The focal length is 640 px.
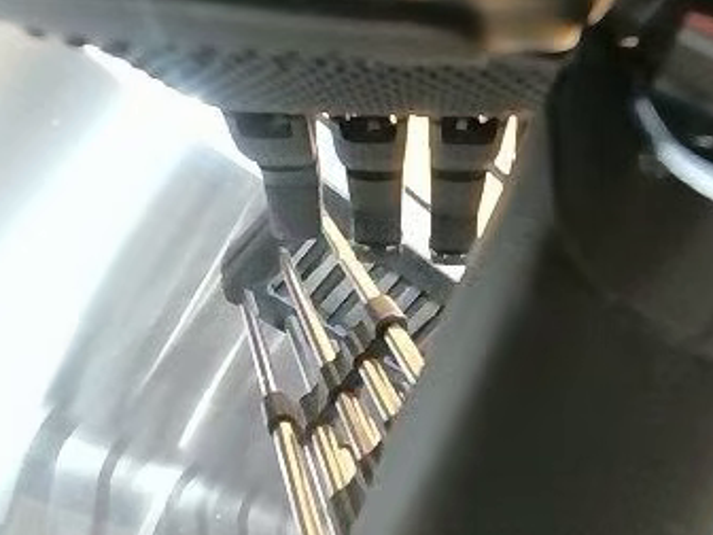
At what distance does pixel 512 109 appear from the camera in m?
0.07

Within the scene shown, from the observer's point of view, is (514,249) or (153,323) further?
(153,323)

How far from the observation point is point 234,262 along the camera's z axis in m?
0.37

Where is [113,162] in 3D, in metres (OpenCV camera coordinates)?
(-0.119, -0.051, 0.352)

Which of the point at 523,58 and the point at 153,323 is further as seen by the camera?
the point at 153,323

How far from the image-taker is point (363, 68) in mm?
65

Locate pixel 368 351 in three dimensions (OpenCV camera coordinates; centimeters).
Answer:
(0.5, 2.9, 22.7)

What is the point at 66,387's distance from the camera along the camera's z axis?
1.317ft

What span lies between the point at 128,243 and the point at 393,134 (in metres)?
0.28

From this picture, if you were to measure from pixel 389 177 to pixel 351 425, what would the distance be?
0.12 m

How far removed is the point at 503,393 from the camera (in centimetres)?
5.1

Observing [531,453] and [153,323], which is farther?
[153,323]

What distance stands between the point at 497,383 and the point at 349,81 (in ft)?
0.12

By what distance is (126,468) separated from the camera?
0.41m

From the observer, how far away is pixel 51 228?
36.1cm

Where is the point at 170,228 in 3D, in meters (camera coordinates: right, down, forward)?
(-0.098, -0.020, 0.371)

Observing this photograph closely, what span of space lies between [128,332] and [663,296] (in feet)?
1.25

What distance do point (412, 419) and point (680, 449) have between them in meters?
0.02

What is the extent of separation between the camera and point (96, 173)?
353mm

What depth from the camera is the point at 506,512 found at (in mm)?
54
